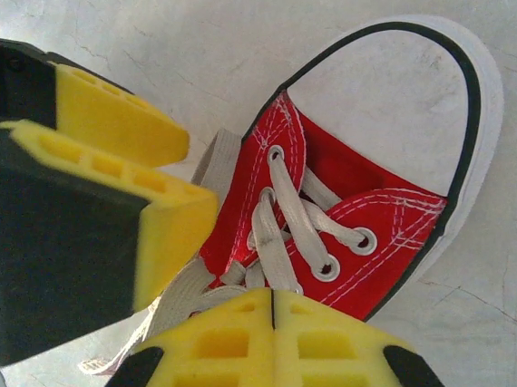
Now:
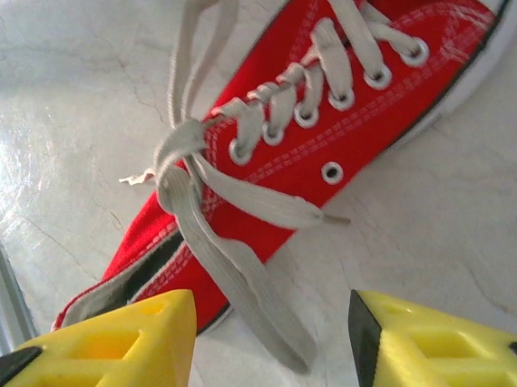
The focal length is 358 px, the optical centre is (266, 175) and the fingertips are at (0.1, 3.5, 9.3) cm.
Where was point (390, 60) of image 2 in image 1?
[336, 251]
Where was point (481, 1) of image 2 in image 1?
[427, 189]
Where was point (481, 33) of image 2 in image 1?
[433, 219]
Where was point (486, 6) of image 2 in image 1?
[434, 193]
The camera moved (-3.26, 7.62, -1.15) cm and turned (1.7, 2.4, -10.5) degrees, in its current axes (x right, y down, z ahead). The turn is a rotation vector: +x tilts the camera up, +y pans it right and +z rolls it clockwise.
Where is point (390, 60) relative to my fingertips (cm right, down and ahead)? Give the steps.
Match in image 1: (336, 251)
Lens distortion: small
Without the rotation = (336, 251) rotated by (-1.7, -2.4, 10.5) degrees = (305, 272)
Disparity in y = 272 - 60 = 212 px
Pixels from centre = 272 - 175 = 97 px
Depth = (focal length × move down - pixels from centre × move ahead) / disparity = (358 × 7.62 - 97 × (-1.15)) / 212 = (2727.96 - (-111.55)) / 212 = 2839.51 / 212 = 13.4 cm
Right of the camera = (x - centre x) × depth / focal length = (390 - 266) × 13.4 / 358 = 4.6 cm
Down from the camera = (y - centre y) × depth / focal length = (60 - 175) × 13.4 / 358 = -4.3 cm
Offset = (right, down, depth) - fingertips = (4.6, -4.3, 13.4) - (0.1, 3.5, 9.3) = (4.5, -7.8, 4.1) cm
If I closed now, would that point be between the fingertips? no
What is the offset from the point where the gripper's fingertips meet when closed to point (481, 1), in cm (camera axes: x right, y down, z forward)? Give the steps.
Match in image 1: (427, 189)
Lens distortion: small
Without the rotation = (427, 189) rotated by (-1.7, -2.4, 10.5) degrees = (404, 227)
Disparity in y = 227 - 1 = 226 px
Pixels from centre = 227 - 175 = 52 px
Depth = (focal length × move down - pixels from centre × move ahead) / disparity = (358 × 7.62 - 52 × (-1.15)) / 226 = (2727.96 - (-59.8)) / 226 = 2787.76 / 226 = 12.3 cm
Right of the camera ≈ 7.5 cm
Down from the camera ≈ -6.1 cm
Offset = (right, down, depth) - fingertips = (7.5, -6.1, 12.3) - (0.1, 3.5, 9.3) = (7.4, -9.6, 3.0) cm
If I closed now, would that point be between the fingertips? no
